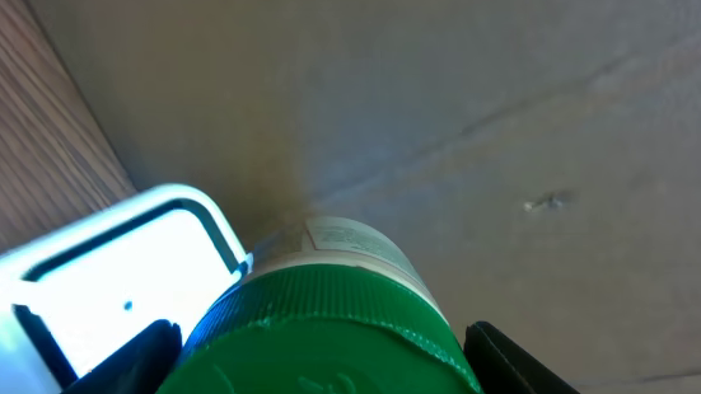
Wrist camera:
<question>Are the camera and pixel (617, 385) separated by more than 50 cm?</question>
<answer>No.</answer>
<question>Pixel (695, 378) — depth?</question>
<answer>18.9 cm.</answer>
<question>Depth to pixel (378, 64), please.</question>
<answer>19.6 cm.</answer>
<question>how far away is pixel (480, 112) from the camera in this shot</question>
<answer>18.6 cm.</answer>
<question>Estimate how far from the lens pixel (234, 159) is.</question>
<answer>24.4 cm.</answer>
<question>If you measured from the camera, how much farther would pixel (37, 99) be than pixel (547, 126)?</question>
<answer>6.0 cm.</answer>
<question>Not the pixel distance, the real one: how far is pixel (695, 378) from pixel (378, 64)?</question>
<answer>20.0 cm.</answer>
